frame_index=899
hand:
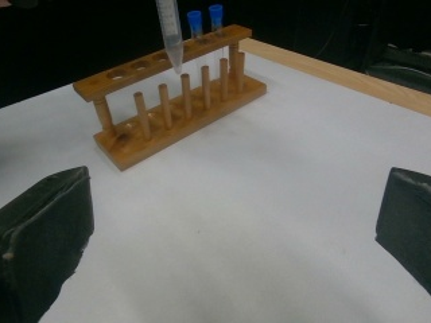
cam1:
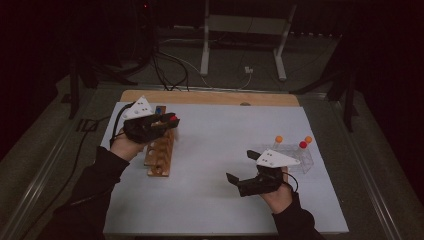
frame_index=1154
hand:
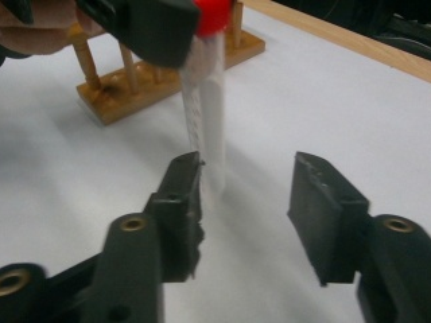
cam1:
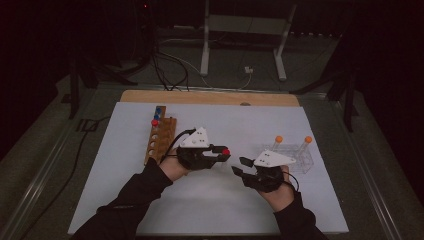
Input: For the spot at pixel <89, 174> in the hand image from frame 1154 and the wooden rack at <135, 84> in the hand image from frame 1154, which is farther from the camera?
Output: the wooden rack at <135, 84> in the hand image from frame 1154
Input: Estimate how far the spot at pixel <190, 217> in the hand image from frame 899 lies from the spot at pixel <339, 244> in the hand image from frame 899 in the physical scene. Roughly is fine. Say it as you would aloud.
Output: thirteen centimetres
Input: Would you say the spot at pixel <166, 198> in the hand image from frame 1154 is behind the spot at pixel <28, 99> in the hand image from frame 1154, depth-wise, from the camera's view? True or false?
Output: false
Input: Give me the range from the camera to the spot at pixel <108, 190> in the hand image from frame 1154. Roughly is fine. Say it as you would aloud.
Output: twenty-five centimetres
